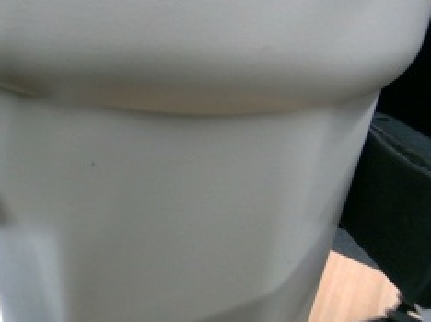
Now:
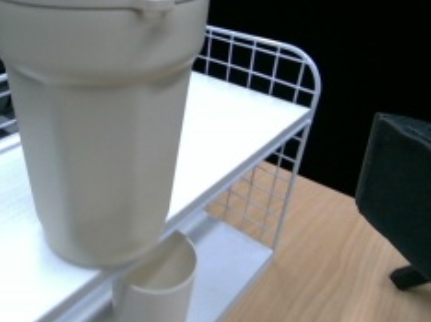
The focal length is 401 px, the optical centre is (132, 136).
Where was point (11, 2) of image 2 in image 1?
moved
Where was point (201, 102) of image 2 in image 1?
hidden
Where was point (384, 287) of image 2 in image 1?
out of view
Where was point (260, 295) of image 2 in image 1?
out of view
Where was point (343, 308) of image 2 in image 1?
out of view
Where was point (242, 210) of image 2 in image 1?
hidden
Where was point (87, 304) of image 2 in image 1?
out of view
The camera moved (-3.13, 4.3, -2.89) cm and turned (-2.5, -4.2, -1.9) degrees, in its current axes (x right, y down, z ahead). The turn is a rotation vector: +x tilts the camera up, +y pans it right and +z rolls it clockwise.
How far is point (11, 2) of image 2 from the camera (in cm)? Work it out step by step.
Same point in image 1: it moved, so can't triangulate
Depth by eye: about 13.6 cm
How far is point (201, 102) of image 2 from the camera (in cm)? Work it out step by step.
Same point in image 1: hidden, so can't triangulate
Depth by eye: about 37.9 cm
